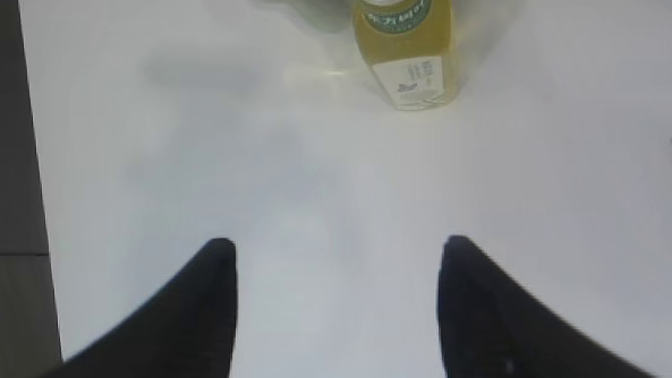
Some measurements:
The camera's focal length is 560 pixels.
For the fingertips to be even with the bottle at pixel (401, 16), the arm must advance 8 inches.
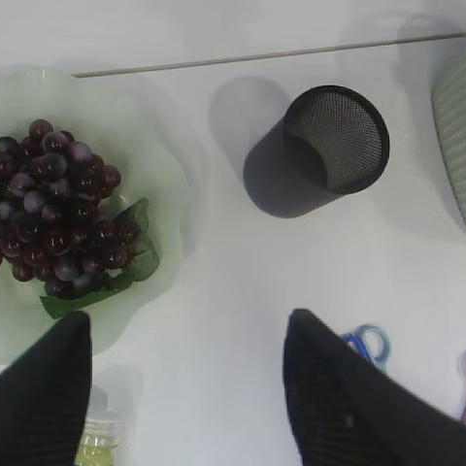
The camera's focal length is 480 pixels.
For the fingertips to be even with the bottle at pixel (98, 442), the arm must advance 6 inches.
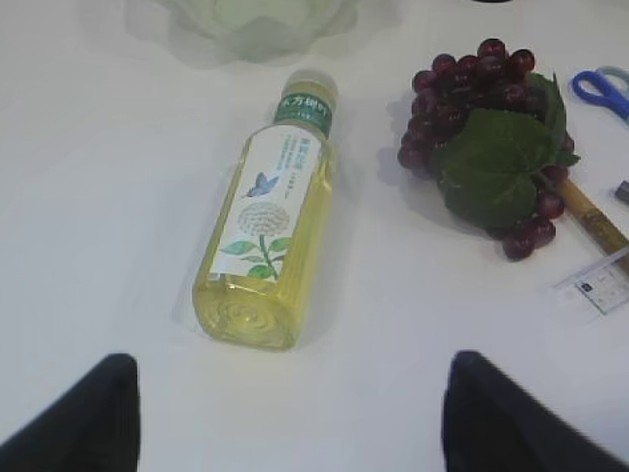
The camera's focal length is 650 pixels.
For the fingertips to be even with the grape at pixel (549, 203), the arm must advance 12 inches.
